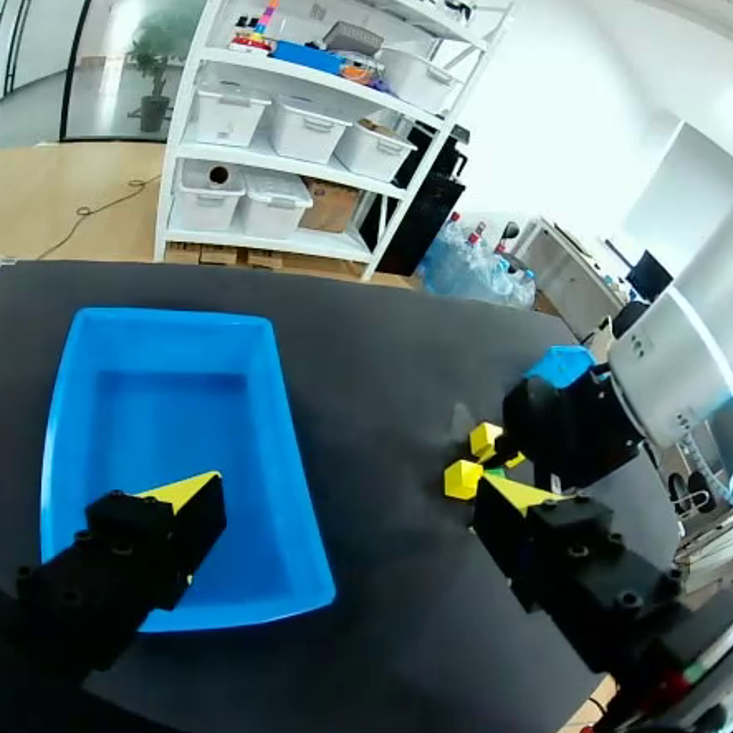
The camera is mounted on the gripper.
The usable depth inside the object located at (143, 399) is 2.8 in.
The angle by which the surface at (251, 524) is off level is 1°.
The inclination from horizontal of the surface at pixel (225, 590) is 0°.
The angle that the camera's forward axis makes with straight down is 48°.
